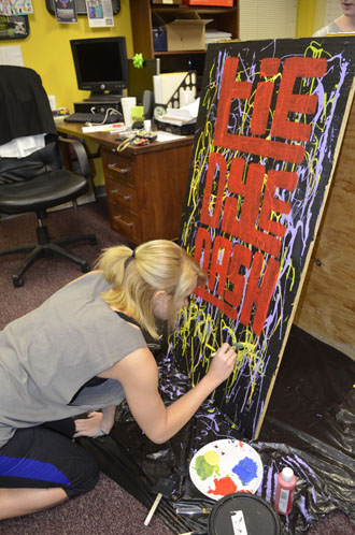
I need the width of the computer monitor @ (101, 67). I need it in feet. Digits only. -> 1.3
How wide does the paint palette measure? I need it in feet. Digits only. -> 0.9
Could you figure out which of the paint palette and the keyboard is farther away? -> keyboard
